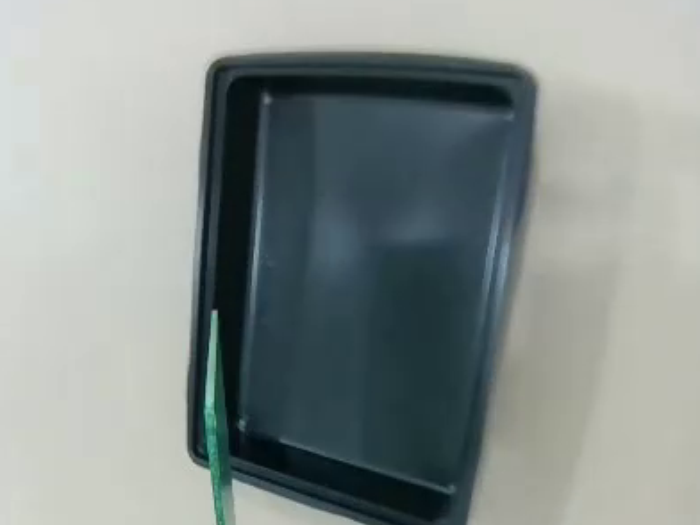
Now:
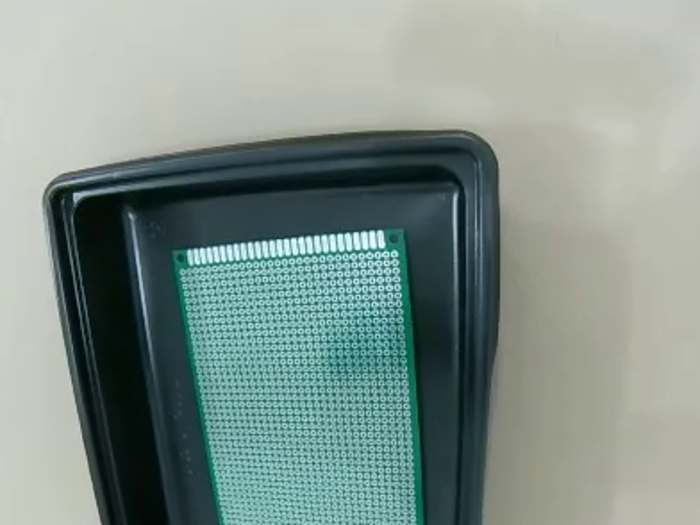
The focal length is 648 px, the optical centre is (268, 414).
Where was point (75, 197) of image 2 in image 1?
[231, 75]
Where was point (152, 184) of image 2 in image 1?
[293, 72]
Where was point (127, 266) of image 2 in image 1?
[254, 143]
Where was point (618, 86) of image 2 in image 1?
[637, 62]
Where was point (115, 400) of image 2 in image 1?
[224, 239]
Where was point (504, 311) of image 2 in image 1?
[534, 211]
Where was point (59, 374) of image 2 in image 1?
[176, 225]
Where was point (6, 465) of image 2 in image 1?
[106, 303]
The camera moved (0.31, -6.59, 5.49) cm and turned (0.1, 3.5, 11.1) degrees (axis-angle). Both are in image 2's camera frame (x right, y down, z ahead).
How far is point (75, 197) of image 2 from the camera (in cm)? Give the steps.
In image 1: (231, 75)
Lens distortion: too large to triangulate
Estimated depth ≈ 19.4 cm
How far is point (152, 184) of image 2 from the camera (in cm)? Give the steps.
In image 1: (293, 72)
Lens distortion: too large to triangulate
Estimated depth ≈ 18.3 cm
